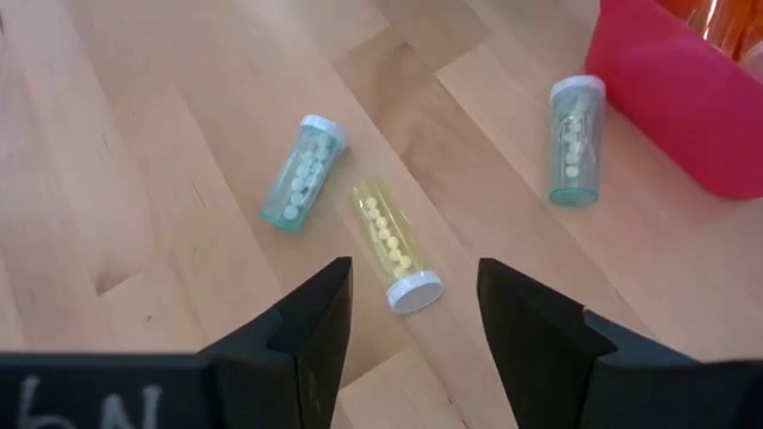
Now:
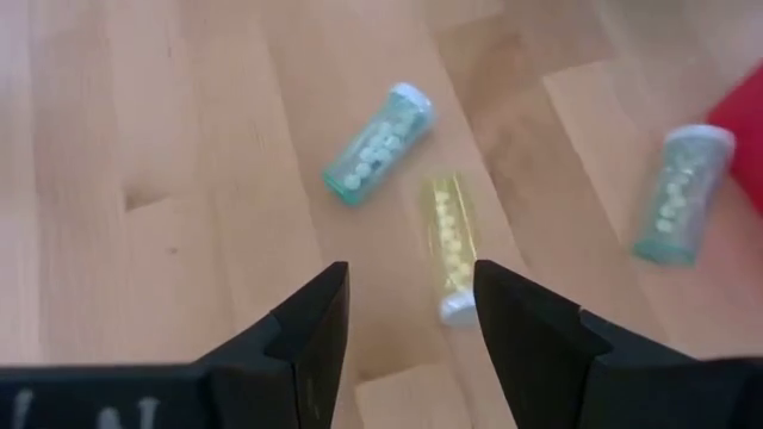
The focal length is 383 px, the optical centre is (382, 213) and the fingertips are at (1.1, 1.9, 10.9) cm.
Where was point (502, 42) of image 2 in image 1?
[393, 52]
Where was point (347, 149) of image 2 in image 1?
[275, 185]
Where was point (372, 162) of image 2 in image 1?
[303, 190]
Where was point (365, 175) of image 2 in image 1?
[300, 203]
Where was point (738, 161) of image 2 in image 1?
[616, 97]
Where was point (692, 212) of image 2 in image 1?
[585, 154]
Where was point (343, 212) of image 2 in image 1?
[289, 241]
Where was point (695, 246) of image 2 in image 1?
[595, 183]
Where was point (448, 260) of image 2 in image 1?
[389, 257]
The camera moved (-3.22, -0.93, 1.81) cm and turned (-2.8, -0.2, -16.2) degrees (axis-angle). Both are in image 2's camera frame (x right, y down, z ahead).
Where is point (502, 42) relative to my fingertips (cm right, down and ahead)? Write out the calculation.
In image 1: (393, 52)
Lens distortion: small
With the camera's turn undone = (393, 52) rotated by (2.8, 0.2, 16.2) degrees = (443, 40)
Disparity in x = 443 − 502 = -59 px
Pixels from centre = 443 − 382 = 61 px
Depth = (focal length × move right − pixels from centre × move ahead) / disparity = (383 × (-3.22) − 61 × 1.81) / (-59) = (-1233.26 − 110.41) / (-59) = -1343.67 / (-59) = 22.8 cm
Right of the camera = (x − centre x) × depth / focal length = (502 − 382) × 22.8 / 383 = 7.1 cm
Down from the camera = (y − centre y) × depth / focal length = (42 − 213) × 22.8 / 383 = -10.2 cm
Offset = (right, down, depth) − fingertips = (7.1, -10.2, 22.8) − (1.1, 1.9, 10.9) = (6.0, -12.1, 11.9) cm
If I closed now, would that point be between the fingertips? no
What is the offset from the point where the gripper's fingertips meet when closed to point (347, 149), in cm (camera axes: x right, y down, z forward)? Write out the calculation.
In image 1: (275, 185)
Lens distortion: small
With the camera's turn undone = (275, 185) rotated by (2.8, 0.2, 16.2) degrees = (290, 138)
Disparity in x = 290 − 347 = -57 px
Pixels from centre = 290 − 382 = -92 px
Depth = (focal length × move right − pixels from centre × move ahead) / disparity = (383 × (-3.22) − (-92) × 1.81) / (-57) = (-1233.26 − (-166.52)) / (-57) = -1066.74 / (-57) = 18.7 cm
Right of the camera = (x − centre x) × depth / focal length = (347 − 382) × 18.7 / 383 = -1.7 cm
Down from the camera = (y − centre y) × depth / focal length = (149 − 213) × 18.7 / 383 = -3.1 cm
Offset = (right, down, depth) − fingertips = (-1.7, -3.1, 18.7) − (1.1, 1.9, 10.9) = (-2.8, -5.0, 7.8) cm
If I closed now, would that point be between the fingertips? no
